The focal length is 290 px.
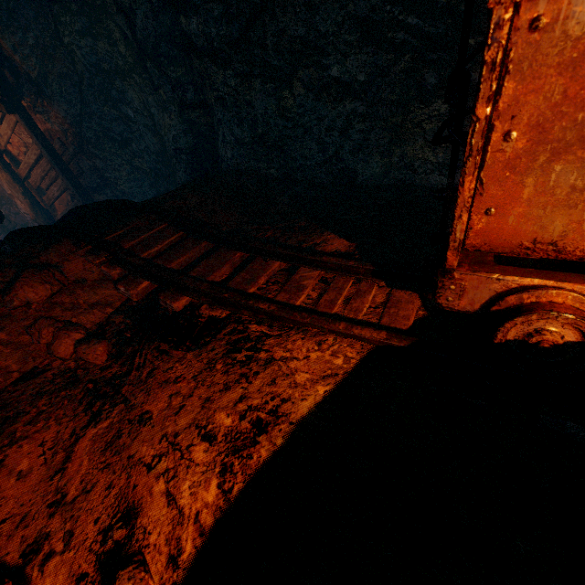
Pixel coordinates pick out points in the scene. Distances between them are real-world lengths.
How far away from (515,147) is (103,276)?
9.15 feet

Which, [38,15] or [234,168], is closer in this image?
[234,168]

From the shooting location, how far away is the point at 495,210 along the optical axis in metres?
0.93

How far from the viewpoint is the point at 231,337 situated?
6.01ft

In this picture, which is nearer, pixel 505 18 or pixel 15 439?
pixel 505 18

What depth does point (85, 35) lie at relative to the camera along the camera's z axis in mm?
4594

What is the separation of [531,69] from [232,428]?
1574 millimetres

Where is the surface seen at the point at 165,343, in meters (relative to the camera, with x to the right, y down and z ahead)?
(-0.84, 0.34, 1.94)

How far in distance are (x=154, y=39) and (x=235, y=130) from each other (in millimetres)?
1580

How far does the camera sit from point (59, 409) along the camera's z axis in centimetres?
170

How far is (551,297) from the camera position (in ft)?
3.87

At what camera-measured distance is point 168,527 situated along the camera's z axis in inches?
42.8

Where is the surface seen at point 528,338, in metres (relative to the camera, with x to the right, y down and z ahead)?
(1.01, 0.20, 1.25)

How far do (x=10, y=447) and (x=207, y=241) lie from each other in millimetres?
1981

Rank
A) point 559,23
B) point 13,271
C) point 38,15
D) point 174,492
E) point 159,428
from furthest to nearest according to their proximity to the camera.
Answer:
point 38,15 > point 13,271 > point 159,428 > point 174,492 > point 559,23

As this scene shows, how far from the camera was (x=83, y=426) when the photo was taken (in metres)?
1.56

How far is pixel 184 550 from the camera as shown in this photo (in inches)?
40.1

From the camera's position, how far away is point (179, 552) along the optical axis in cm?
104

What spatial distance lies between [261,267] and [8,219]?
12.2 m

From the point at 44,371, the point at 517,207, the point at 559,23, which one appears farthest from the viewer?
the point at 44,371

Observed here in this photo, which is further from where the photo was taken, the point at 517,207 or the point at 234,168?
the point at 234,168

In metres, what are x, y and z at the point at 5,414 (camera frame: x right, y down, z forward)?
(-1.66, 0.71, 1.70)

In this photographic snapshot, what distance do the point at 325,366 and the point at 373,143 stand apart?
3.41 meters
